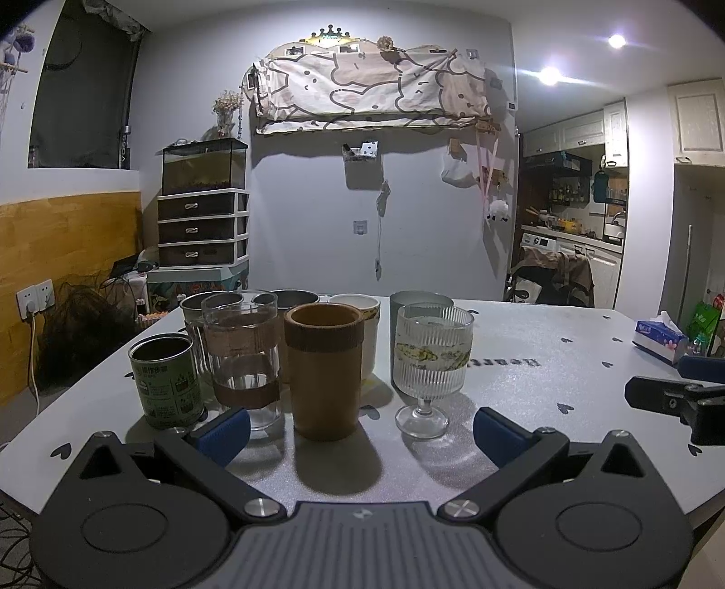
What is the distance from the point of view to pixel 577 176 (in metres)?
2.614

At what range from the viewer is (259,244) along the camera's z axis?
1.347 m

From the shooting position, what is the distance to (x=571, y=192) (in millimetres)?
2765

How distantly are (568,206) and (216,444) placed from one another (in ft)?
12.376

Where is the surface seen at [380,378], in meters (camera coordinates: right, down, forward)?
(0.025, 0.062, 0.448)

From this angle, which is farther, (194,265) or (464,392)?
(194,265)

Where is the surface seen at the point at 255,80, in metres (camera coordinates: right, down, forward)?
(-0.436, -1.027, 1.059)

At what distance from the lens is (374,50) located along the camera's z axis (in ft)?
3.402

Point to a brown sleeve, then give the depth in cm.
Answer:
(242, 340), 29.3 cm

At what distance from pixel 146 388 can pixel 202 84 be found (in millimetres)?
1464

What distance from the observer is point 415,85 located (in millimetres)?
1090

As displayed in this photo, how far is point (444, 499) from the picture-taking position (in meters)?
0.251

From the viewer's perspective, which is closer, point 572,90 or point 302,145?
point 302,145

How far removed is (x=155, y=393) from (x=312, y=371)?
0.169m

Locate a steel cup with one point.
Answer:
(295, 301)

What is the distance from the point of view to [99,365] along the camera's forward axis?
428mm

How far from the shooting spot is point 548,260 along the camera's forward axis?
1.332 meters

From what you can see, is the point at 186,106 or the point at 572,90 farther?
the point at 572,90

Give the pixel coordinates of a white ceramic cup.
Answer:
[369, 346]

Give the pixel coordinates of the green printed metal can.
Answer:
[166, 381]

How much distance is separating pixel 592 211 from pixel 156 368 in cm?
343.8

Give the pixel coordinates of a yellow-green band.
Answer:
(431, 363)
